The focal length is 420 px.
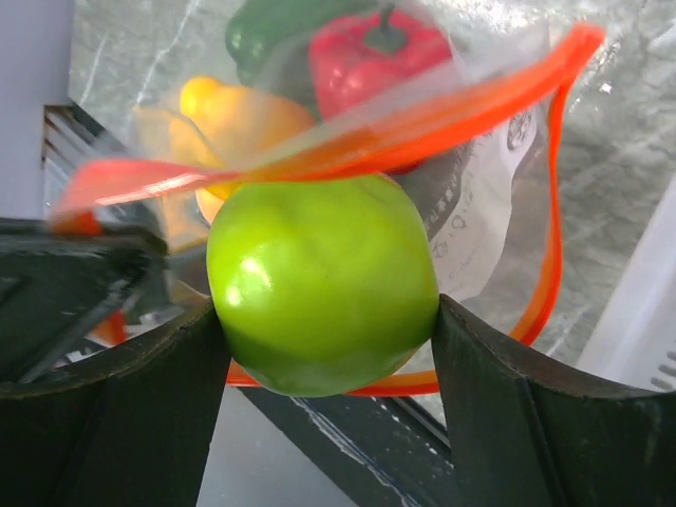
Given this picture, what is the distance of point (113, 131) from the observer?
0.475 metres

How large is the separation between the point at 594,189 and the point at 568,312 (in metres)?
0.077

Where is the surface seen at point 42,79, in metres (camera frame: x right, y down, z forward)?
(-0.373, -0.211, 0.504)

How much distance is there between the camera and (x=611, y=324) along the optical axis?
153 mm

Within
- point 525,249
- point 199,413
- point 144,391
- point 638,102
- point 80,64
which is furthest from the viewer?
point 80,64

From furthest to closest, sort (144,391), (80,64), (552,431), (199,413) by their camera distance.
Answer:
(80,64)
(199,413)
(144,391)
(552,431)

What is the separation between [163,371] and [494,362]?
7.2 centimetres

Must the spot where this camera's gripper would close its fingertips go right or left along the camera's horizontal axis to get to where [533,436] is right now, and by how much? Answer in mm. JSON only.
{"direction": "right", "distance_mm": 35}

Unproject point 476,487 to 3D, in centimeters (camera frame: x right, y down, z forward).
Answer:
(3.0, 5.5, 9.6)

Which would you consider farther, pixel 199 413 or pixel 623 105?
pixel 623 105

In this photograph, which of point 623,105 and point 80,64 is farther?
point 80,64

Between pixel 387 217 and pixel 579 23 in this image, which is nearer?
pixel 387 217

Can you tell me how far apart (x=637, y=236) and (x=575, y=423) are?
22.4 cm

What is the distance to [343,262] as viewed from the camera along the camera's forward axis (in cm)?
11.3

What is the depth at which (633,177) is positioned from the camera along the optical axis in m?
0.225

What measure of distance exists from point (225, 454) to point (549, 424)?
0.522 metres

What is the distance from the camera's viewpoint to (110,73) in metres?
0.451

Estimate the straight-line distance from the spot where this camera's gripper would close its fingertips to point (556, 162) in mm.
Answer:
172

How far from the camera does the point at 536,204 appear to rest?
0.255 m

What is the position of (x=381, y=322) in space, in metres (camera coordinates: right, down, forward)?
(0.010, 0.020, 0.118)

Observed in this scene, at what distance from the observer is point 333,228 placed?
115mm

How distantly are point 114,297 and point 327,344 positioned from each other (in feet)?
0.219

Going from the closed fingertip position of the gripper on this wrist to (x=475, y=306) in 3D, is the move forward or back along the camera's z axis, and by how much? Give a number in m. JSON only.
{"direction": "forward", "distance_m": 0.142}

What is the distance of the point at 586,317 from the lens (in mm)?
254

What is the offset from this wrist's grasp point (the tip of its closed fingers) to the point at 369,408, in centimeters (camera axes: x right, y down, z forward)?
(2.5, 11.9, 21.5)

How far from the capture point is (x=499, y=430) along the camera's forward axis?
0.081 meters

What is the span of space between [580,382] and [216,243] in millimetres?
95
